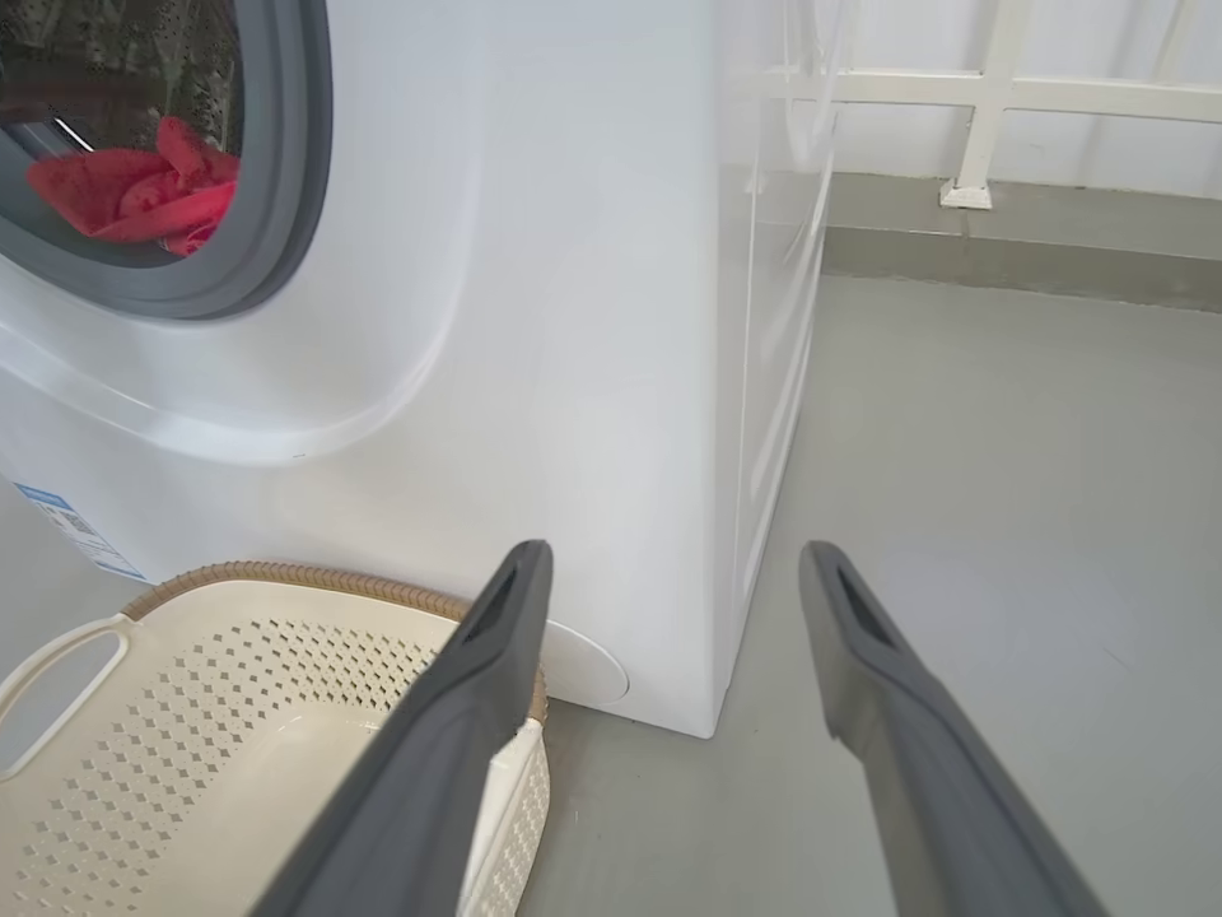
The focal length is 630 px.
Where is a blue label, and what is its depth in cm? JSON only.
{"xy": [50, 497], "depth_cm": 49.5}
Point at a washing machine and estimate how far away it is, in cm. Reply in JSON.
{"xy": [554, 320], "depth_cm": 22.4}
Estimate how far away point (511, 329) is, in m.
0.232
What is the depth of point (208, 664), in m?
0.441
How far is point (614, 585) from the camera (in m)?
0.332
